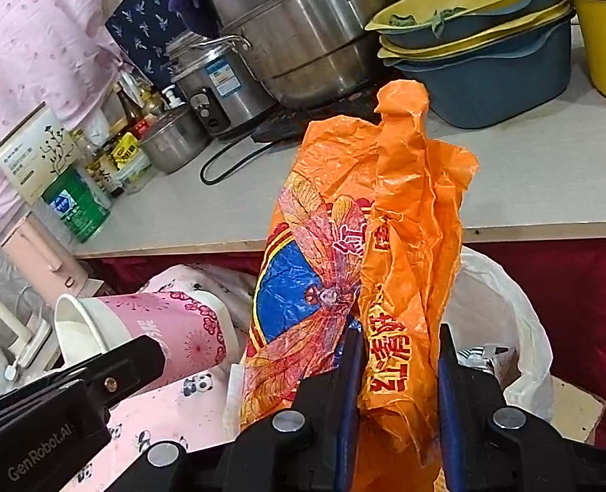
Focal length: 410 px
lens-to-orange plastic bag at pixel [375, 246] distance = 128 mm.
depth reading for the point at [181, 195] = 795 mm.
far object the point at [157, 56] vs the point at [448, 171] = The point at [157, 56].
measured depth of the point at [396, 19] = 464 mm.
the point at [60, 99] distance from viewpoint = 1122 mm.
the point at [399, 257] z-depth = 121 mm.
camera range to the point at [582, 221] = 247 mm.
